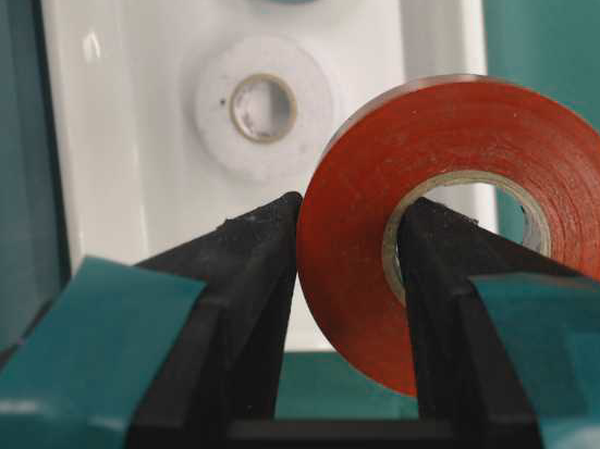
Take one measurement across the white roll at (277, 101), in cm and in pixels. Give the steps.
Physical span: about 7.5 cm
Opposite edges: (211, 154), (320, 69)
Span in the image = sqrt((320 - 211)^2 + (154 - 69)^2) = 138 px
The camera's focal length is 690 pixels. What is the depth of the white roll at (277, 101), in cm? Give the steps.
Depth = focal length * physical span / span in the image = 690 * 7.5 / 138 = 37.5 cm
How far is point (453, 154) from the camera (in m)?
0.14
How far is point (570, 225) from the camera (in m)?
0.14
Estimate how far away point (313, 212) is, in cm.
14.6
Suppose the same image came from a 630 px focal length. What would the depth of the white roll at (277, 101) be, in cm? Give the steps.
Depth = focal length * physical span / span in the image = 630 * 7.5 / 138 = 34.2 cm
